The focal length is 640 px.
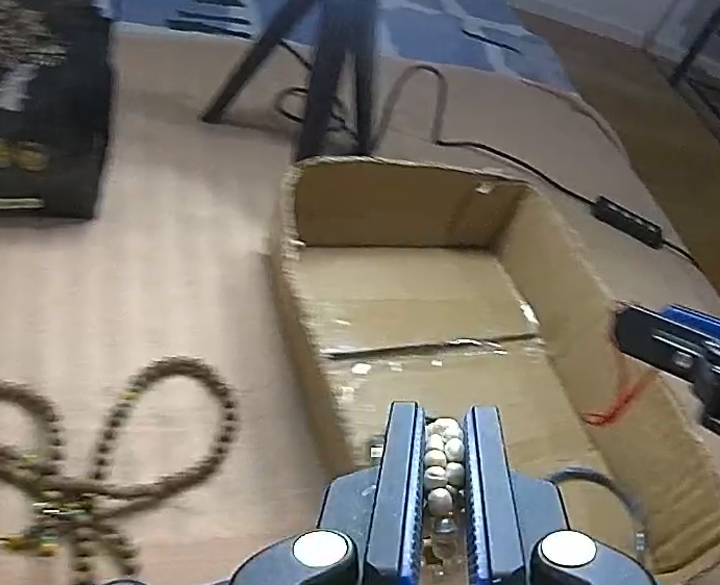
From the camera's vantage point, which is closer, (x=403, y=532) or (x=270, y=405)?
(x=403, y=532)

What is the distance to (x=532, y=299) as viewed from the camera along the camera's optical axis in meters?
0.400

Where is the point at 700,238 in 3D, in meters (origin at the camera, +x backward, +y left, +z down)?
(-1.260, -0.741, -0.113)

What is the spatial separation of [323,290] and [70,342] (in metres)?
0.143

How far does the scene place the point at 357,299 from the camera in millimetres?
365

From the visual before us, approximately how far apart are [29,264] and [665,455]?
0.355m

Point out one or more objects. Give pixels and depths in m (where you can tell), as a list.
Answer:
- long brown bead necklace [103, 473]
- cardboard box [579, 341]: 0.365 m

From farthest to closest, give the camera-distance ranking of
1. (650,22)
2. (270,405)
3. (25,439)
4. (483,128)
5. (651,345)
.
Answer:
(650,22) → (483,128) → (270,405) → (25,439) → (651,345)

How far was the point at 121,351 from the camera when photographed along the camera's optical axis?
30.3 cm

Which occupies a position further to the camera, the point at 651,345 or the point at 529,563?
the point at 651,345

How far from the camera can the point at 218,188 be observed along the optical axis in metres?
0.400

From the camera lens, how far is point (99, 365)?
0.963 feet

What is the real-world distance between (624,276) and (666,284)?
1.84 inches

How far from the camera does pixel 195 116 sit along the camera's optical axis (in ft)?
1.439

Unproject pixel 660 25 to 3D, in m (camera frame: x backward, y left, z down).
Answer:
(-1.957, -1.048, -0.951)

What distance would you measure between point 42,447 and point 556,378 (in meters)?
0.288

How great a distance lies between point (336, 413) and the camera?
0.255 m

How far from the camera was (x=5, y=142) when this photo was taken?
294 mm
